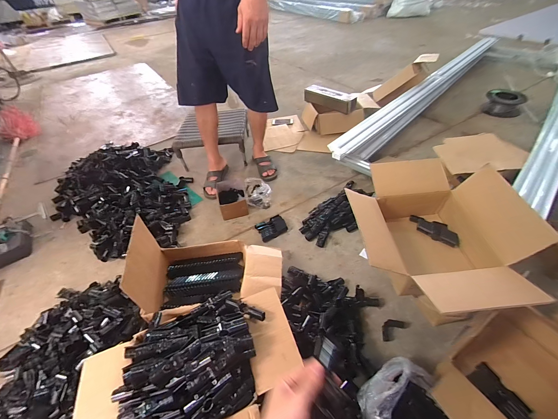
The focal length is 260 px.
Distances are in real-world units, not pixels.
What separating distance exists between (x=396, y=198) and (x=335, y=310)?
24.95 inches

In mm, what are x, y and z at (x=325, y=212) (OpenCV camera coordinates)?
(212, 13, 1186)

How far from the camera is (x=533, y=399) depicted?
2.384 feet

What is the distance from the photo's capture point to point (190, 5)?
3.101 feet

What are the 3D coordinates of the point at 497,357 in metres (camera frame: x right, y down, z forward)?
(0.670, 0.453, 0.790)

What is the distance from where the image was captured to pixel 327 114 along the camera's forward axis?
5.478ft

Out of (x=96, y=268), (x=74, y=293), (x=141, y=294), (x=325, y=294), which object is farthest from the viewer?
(x=96, y=268)

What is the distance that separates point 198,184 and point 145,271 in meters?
0.766

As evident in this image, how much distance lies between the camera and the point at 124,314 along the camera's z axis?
899 millimetres

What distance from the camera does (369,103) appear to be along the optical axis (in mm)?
1785

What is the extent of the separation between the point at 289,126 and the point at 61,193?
146.5 cm

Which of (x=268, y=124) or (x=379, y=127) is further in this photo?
(x=268, y=124)

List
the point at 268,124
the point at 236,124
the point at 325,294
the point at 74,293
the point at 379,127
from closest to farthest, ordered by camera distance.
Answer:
the point at 325,294 → the point at 74,293 → the point at 379,127 → the point at 236,124 → the point at 268,124

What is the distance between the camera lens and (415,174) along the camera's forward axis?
44.51 inches

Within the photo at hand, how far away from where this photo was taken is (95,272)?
110.8 centimetres

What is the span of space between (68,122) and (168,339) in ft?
7.892

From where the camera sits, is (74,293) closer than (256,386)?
No

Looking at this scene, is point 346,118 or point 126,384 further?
point 346,118

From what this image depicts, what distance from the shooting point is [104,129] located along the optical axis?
2099mm

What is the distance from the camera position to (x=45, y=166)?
1716 mm

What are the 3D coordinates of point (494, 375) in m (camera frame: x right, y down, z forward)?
(0.608, 0.468, 0.727)

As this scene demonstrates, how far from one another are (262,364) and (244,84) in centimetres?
104.0

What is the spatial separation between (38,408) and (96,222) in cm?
73.1
